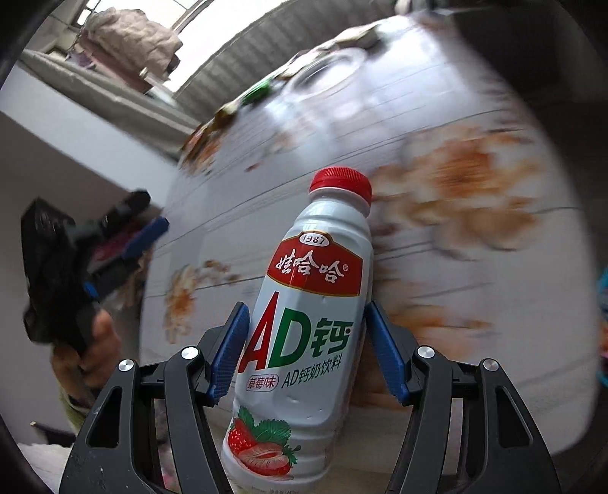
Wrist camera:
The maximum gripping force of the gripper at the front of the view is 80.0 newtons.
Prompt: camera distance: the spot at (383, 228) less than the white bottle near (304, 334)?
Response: No.

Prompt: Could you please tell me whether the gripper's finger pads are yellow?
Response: No, the gripper's finger pads are blue.

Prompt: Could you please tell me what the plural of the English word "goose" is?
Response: The plural of "goose" is "geese".

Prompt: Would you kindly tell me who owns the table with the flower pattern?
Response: I'm sorry, but the photo can't show who owns the table.

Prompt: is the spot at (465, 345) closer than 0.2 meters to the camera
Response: Yes.

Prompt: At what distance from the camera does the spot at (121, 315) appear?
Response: 0.876 meters.

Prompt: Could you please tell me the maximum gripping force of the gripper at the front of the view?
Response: The gripper's maximum gripping force is 80.0 newtons.

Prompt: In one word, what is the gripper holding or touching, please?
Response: Bottle

